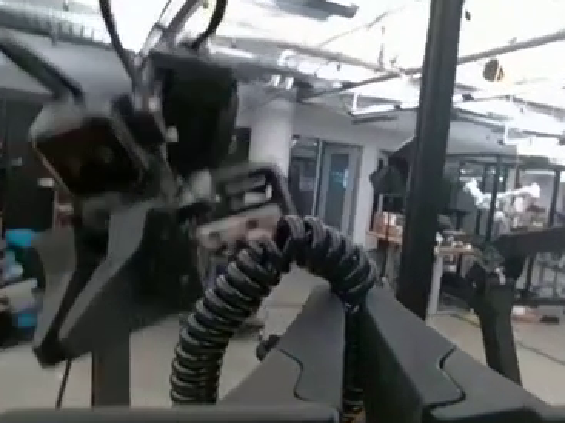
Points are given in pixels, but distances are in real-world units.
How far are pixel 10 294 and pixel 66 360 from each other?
0.351ft

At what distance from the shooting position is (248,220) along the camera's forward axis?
25.6 cm

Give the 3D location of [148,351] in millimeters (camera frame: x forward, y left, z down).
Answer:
(3903, 1042, 1094)

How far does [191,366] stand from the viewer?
110mm

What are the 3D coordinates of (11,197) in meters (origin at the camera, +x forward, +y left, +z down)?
(4.284, 2.275, -0.114)

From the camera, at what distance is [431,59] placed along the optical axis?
62.3 centimetres

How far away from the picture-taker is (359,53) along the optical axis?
5.267m

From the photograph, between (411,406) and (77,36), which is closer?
(411,406)

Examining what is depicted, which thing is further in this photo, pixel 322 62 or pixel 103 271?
pixel 322 62

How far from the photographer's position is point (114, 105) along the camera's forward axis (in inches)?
10.21

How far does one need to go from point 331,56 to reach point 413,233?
5007 millimetres

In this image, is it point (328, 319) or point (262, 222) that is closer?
point (328, 319)

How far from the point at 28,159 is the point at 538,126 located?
5.008m

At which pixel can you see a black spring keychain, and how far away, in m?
[270,277], 0.106 m

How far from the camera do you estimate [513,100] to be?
17.389 ft

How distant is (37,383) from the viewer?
302.9 cm

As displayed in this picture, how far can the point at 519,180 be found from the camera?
17.272ft

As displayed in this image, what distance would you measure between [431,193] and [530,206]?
17.106 ft
